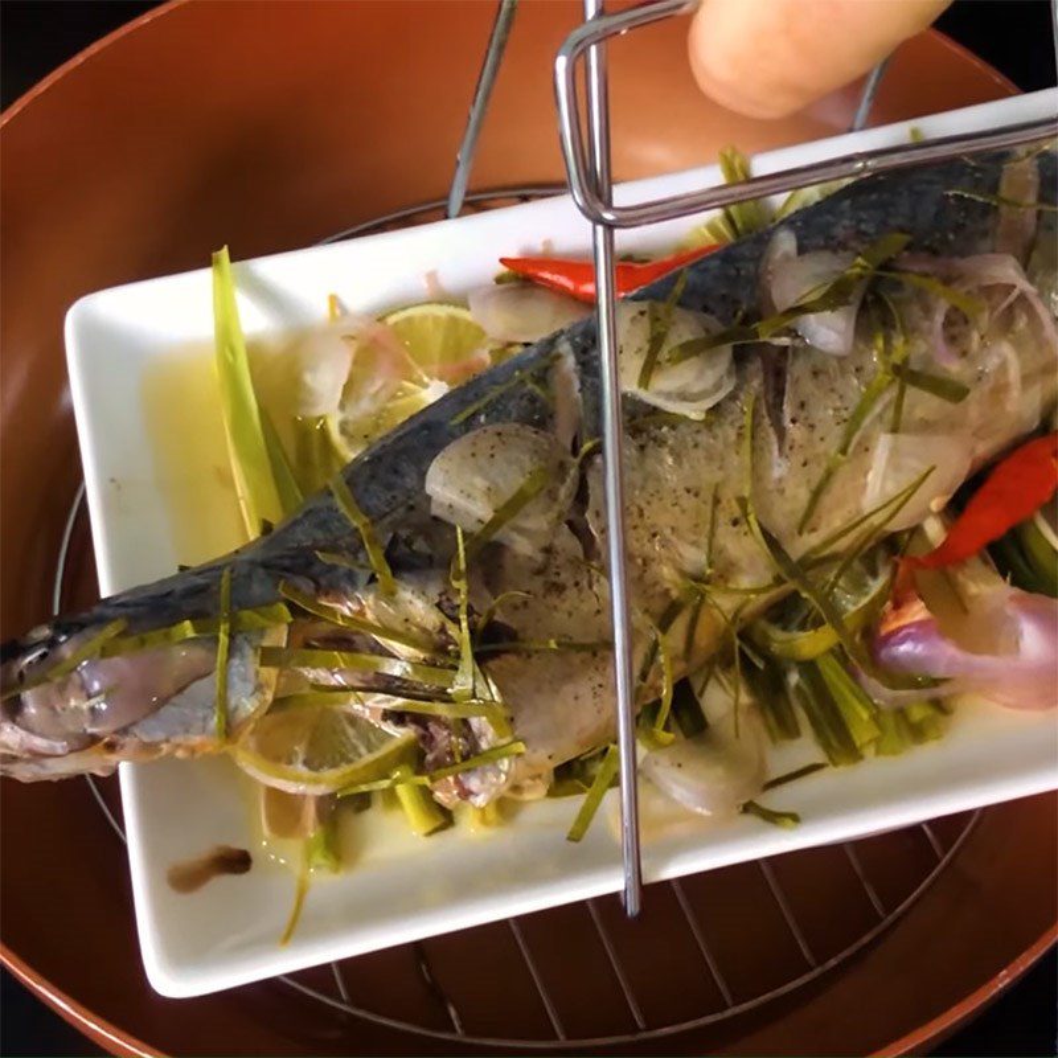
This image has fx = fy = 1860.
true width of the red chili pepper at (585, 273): 1.0 cm.
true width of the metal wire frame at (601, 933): 20.7 cm.
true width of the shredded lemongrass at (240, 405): 0.9 cm.
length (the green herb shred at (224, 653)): 3.7 cm.
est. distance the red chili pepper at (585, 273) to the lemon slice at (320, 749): 13.7 cm.
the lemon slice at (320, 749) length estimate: 4.2 cm.
